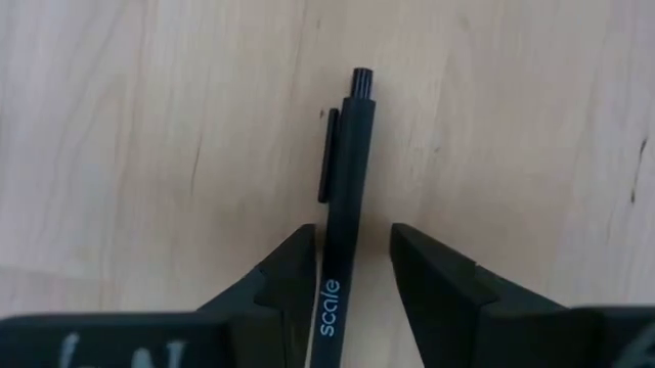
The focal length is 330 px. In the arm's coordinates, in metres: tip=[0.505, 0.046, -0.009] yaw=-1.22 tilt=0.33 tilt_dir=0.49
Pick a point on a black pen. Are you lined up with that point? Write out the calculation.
Black pen: pixel (345, 174)
Going straight down, the gripper lands at: (359, 239)
Offset right in the picture: about -0.005 m
Offset up in the picture: about 0.021 m
Picture right, in the arm's axes = (cos(yaw), sin(yaw)) = (cos(-1.22), sin(-1.22)) = (0.344, -0.939)
Picture up, in the arm's axes = (-sin(yaw), cos(yaw)) = (0.939, 0.344)
Move = offset right * picture right + offset up * picture up = -0.005 * (0.344, -0.939) + 0.021 * (0.939, 0.344) = (0.018, 0.012) m
New position = tip + move = (0.505, 0.046) + (0.018, 0.012) = (0.523, 0.058) m
Length of the move = sqrt(0.018^2 + 0.012^2) = 0.022 m
Lined up (within 0.02 m)? 0.022 >= 0.02, so no
